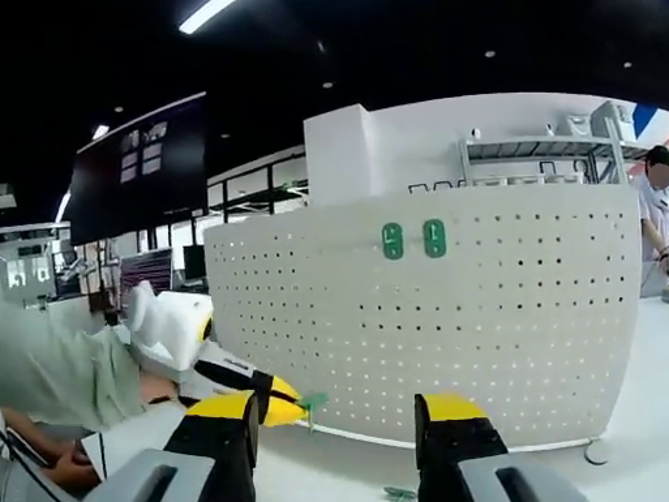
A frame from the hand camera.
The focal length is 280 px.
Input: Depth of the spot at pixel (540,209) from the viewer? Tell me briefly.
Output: The distance between the lens and the spot at pixel (540,209) is 24.9 cm.
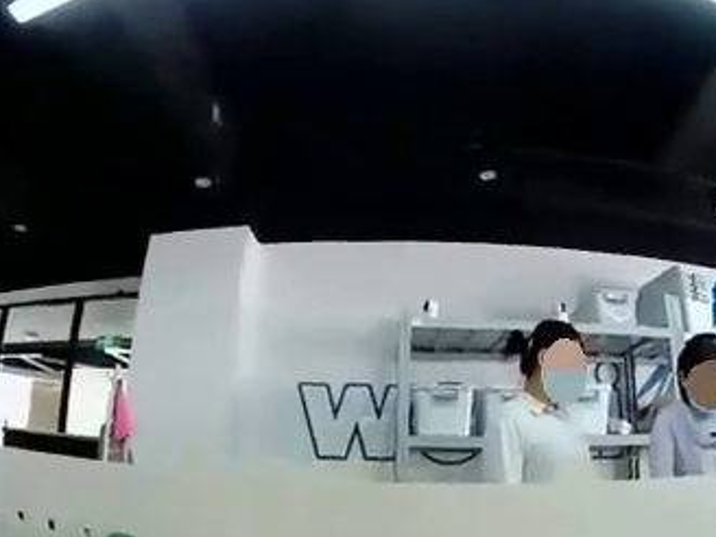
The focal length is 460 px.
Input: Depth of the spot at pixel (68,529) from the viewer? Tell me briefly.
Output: The distance between the lens and the spot at pixel (68,529) is 17.2 cm.
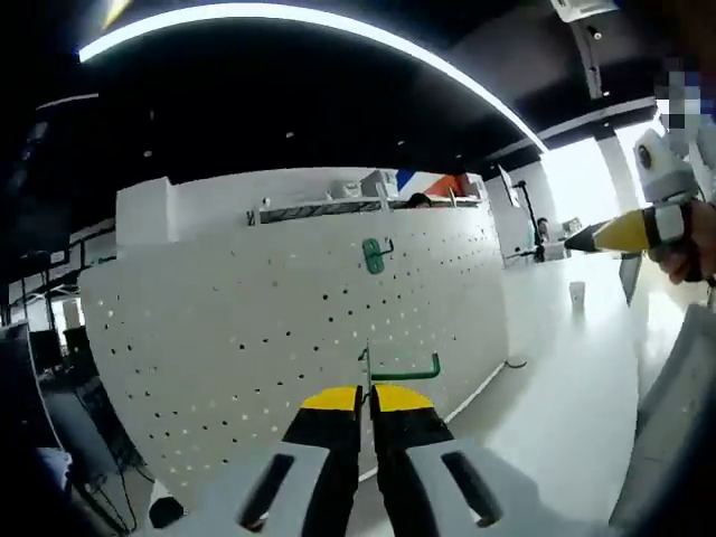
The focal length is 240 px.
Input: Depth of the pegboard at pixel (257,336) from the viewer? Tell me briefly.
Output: The distance between the lens and the pegboard at pixel (257,336) is 21.7 cm.
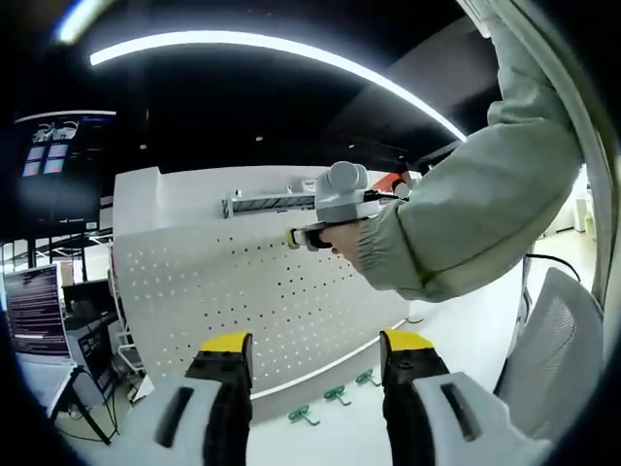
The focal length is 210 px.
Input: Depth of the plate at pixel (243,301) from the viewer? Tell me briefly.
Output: The distance between the lens and the plate at pixel (243,301) is 35.3 cm.
